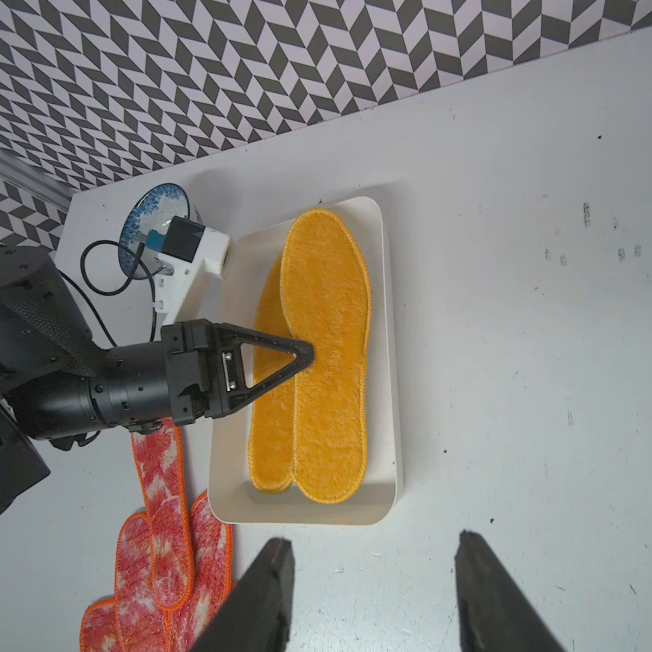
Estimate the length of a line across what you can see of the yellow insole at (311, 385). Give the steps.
Actual size ≈ 23.8 cm
Edge pixels: (304, 494), (323, 209)
Apparent size = √((323 - 304)² + (494 - 209)²) = 286 px
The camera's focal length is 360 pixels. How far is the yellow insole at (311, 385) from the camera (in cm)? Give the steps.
Distance from the camera = focal length × actual size / apparent size = 360 × 23.8 / 286 = 30.0 cm
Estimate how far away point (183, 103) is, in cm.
47.7
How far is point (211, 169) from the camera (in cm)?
51.9
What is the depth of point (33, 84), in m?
0.479
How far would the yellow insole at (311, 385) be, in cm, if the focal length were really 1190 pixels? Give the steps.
Distance from the camera = focal length × actual size / apparent size = 1190 × 23.8 / 286 = 99.0 cm
